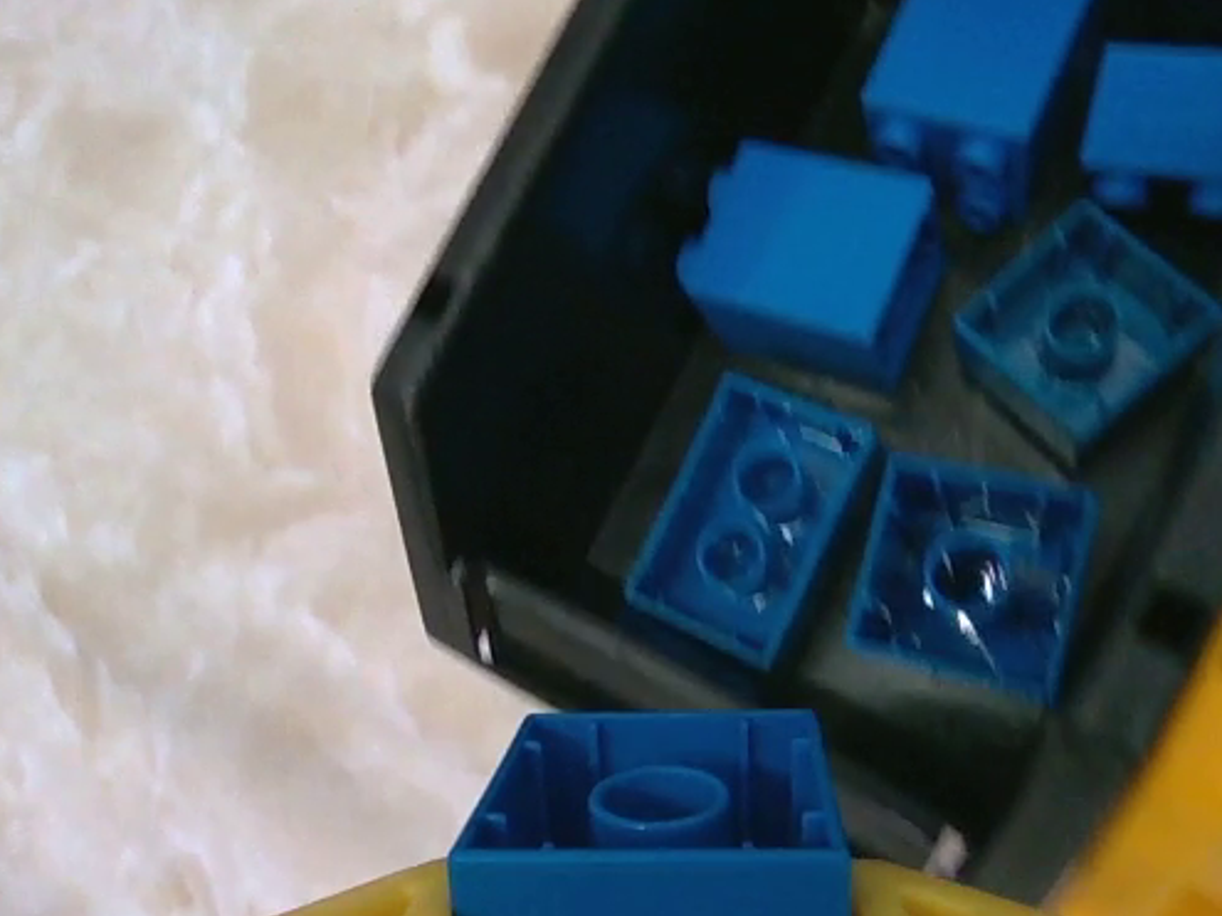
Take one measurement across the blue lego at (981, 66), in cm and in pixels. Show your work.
Actual span ≈ 3.3 cm
Edges: (888, 32), (1055, 93)
Span in the image = √((1055 − 888)² + (93 − 32)²) = 178 px
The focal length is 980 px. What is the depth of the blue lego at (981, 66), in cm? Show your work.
Depth = focal length × actual span ÷ span in the image = 980 × 3.3 ÷ 178 = 18.2 cm
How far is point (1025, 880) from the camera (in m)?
0.129
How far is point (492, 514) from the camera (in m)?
0.181
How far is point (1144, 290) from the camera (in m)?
0.173
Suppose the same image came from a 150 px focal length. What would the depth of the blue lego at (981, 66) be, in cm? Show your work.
Depth = focal length × actual span ÷ span in the image = 150 × 3.3 ÷ 178 = 2.8 cm
